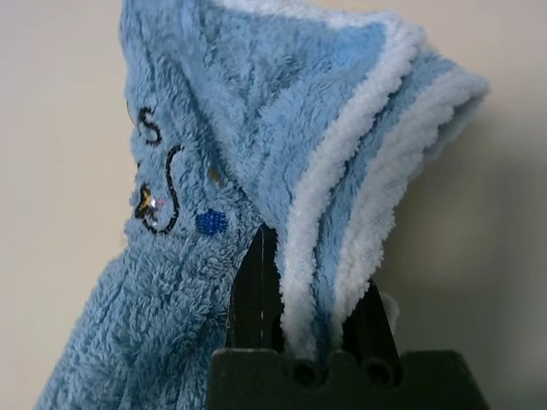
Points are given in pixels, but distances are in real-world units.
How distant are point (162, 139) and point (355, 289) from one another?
0.084 meters

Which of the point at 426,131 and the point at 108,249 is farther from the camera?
the point at 108,249

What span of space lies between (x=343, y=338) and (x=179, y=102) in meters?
0.095

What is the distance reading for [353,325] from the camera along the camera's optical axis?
79 mm

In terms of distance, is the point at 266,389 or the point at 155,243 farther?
the point at 155,243

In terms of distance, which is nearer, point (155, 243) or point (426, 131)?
point (426, 131)

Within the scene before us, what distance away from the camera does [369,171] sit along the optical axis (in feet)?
0.279

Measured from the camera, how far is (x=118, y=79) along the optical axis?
184 millimetres

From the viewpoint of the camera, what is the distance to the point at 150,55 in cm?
12.2

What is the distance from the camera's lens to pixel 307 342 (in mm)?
81

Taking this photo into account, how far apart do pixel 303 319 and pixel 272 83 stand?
0.245ft

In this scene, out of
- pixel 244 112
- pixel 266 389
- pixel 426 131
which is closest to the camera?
pixel 266 389

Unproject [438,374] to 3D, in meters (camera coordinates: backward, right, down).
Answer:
(-0.059, 0.030, 0.030)

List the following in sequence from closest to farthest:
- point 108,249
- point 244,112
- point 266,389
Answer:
point 266,389, point 244,112, point 108,249

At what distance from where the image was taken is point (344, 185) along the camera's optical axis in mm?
88

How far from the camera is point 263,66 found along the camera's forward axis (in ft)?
0.370

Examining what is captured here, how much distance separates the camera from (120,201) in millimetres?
166

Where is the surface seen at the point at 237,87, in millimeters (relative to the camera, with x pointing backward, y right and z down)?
(-115, -11, -40)

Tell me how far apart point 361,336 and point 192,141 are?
0.273 ft

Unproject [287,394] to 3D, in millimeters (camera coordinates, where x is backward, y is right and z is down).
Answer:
(-56, 3, 32)

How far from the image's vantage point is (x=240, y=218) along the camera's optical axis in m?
0.116

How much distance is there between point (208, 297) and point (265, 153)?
5.1 cm
